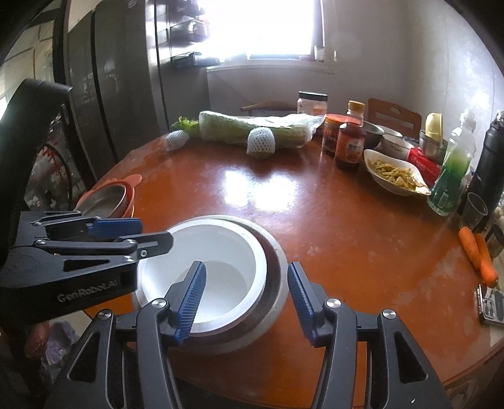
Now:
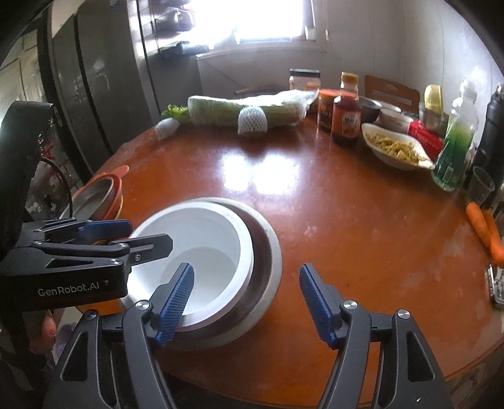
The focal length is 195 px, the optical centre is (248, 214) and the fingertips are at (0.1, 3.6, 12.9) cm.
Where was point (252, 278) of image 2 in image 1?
[264, 292]
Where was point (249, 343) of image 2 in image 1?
[258, 351]
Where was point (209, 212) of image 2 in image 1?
[224, 230]
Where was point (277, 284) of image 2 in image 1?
[287, 298]
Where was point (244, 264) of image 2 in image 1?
[259, 280]
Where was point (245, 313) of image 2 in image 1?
[255, 323]
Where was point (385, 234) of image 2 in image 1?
[381, 255]
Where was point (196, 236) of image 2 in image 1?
[211, 251]
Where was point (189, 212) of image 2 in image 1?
[204, 228]
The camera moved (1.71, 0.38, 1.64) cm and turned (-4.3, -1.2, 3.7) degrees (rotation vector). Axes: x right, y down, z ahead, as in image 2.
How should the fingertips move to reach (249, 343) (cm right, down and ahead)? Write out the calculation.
In image 1: (258, 351)
Lens distortion: too large to triangulate
Depth by eye: about 13.6 cm
Right of the camera: about 0.1 cm
Down from the camera: about 10.7 cm
From the fingertips = (right, down, depth) - fingertips = (0.1, 10.7, 13.6) - (0.1, 3.6, 12.9) = (0.0, 7.1, 0.7) cm
Would the fingertips close on that exact spot? no
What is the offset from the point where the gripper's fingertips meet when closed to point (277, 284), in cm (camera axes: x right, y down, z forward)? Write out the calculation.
In image 1: (287, 298)
Lens distortion: too large to triangulate
Depth by eye: about 12.7 cm
Right of the camera: about 2.0 cm
Down from the camera: about 4.8 cm
From the fingertips = (right, down, depth) - fingertips = (2.0, 4.8, 12.7) - (0.1, 3.6, 12.9) = (1.9, 1.2, -0.2) cm
Would the fingertips close on that exact spot? maybe
